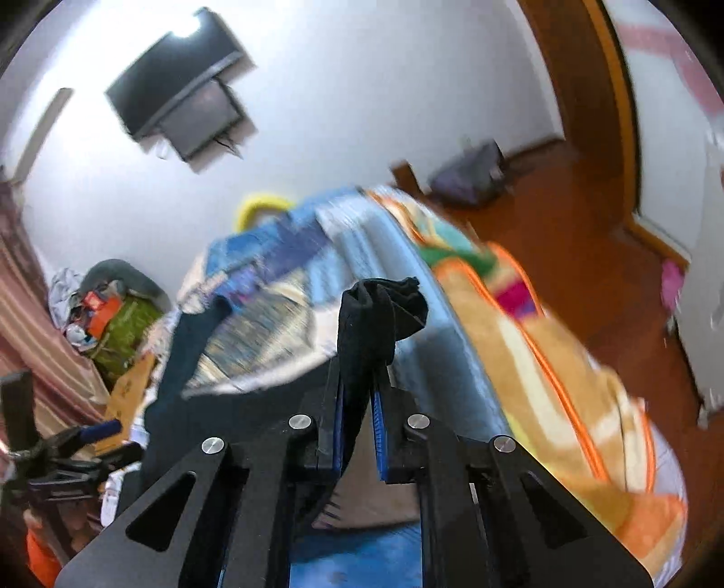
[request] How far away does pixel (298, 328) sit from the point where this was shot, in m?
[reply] 0.413 m
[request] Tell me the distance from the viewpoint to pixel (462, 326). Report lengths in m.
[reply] 0.294 m
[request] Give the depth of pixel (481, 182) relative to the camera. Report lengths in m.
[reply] 1.270 m
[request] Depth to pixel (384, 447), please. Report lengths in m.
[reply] 0.072 m
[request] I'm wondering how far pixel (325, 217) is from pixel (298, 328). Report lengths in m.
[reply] 0.276 m
